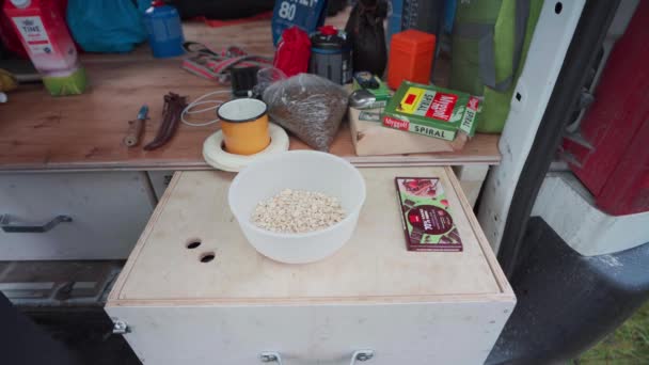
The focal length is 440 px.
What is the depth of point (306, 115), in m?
0.82
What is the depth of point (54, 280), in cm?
111.5
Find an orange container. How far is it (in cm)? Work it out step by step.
Pixel: (410, 58)
Endpoints: (395, 89), (422, 32)
Size in pixels = √((422 − 395)² + (89 − 32)²) = 63 px
Physical size ≈ 12.6 cm
Distance = focal length × physical size / size in pixels = 440 × 12.6 / 63 = 88.0 cm
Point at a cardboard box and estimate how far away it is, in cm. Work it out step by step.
Pixel: (431, 111)
Endpoints: (385, 107), (476, 115)
Size in pixels = √((476 − 385)² + (115 − 107)²) = 91 px
Physical size ≈ 16.4 cm
Distance = focal length × physical size / size in pixels = 440 × 16.4 / 91 = 79.3 cm
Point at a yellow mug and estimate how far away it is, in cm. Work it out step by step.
Pixel: (244, 126)
Endpoints: (238, 99), (251, 154)
Size in pixels = √((251 − 238)² + (154 − 99)²) = 57 px
Physical size ≈ 9.9 cm
Distance = focal length × physical size / size in pixels = 440 × 9.9 / 57 = 76.4 cm
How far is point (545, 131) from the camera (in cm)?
68.8
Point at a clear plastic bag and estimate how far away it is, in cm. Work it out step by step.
Pixel: (307, 108)
Endpoints: (268, 86), (339, 125)
Size in pixels = √((339 − 268)² + (125 − 86)²) = 81 px
Physical size ≈ 15.5 cm
Distance = focal length × physical size / size in pixels = 440 × 15.5 / 81 = 84.2 cm
